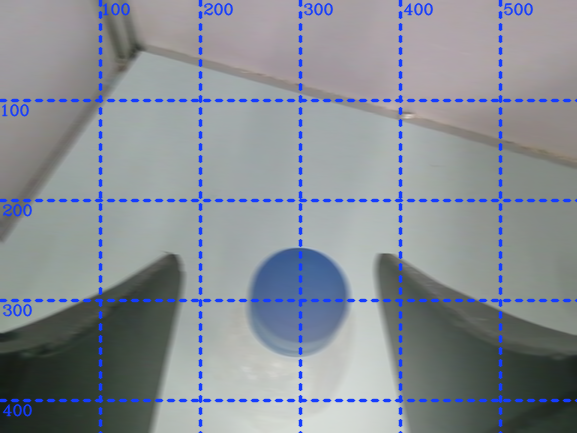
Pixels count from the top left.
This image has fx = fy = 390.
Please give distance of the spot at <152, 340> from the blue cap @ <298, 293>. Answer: 4.8 cm
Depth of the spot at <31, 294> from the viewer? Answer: 32.9 cm
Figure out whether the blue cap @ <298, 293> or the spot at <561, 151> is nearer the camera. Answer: the blue cap @ <298, 293>
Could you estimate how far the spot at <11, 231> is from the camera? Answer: 35.6 cm
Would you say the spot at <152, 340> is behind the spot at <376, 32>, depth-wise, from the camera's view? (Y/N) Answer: N
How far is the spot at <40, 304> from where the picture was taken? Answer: 32.6 cm
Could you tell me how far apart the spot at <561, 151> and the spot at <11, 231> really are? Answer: 61.8 cm
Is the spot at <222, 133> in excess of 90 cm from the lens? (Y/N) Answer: N
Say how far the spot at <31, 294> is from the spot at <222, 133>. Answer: 24.5 cm
